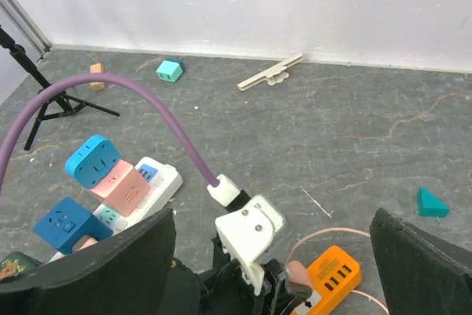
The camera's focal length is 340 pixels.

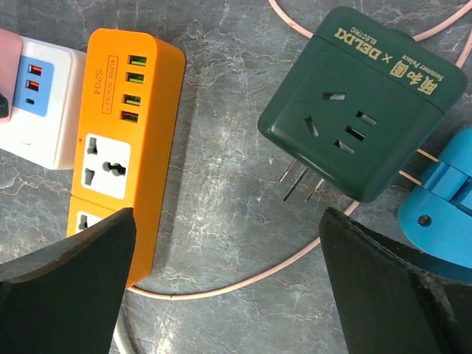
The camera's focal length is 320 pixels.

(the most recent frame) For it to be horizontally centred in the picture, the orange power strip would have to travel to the right.
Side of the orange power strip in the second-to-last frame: right.
